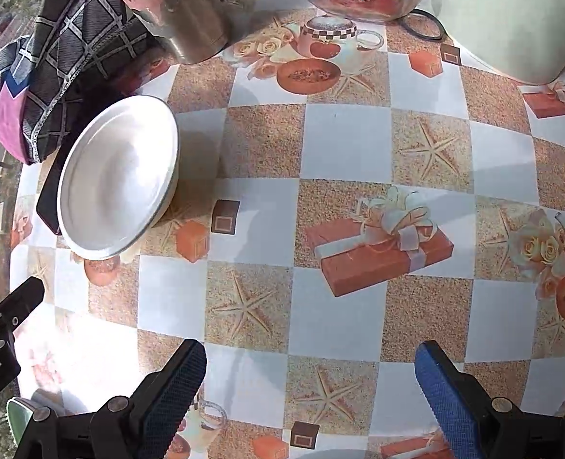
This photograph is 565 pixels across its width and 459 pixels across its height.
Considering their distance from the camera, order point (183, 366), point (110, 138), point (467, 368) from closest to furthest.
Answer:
1. point (183, 366)
2. point (467, 368)
3. point (110, 138)

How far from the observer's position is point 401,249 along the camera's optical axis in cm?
19.4

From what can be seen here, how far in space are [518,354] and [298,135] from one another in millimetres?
245

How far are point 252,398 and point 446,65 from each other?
12.68 inches

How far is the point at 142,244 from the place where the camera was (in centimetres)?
23.3

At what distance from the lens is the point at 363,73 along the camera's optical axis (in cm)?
21.9

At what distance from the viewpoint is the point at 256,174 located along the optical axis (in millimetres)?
222

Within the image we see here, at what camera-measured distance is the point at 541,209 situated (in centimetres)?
17.5

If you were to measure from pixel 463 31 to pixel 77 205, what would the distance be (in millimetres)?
373

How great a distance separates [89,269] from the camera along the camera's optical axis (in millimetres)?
244

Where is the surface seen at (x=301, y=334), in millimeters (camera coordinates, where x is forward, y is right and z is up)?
(199, 13, -73)

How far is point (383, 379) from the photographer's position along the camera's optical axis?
18.3 centimetres

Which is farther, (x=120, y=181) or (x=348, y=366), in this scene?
(x=120, y=181)

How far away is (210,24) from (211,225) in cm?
18.1

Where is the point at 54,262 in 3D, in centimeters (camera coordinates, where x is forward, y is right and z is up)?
(25.7, -25.2, -2.8)

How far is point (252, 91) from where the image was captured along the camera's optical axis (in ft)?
0.770

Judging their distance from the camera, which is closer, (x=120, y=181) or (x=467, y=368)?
(x=467, y=368)
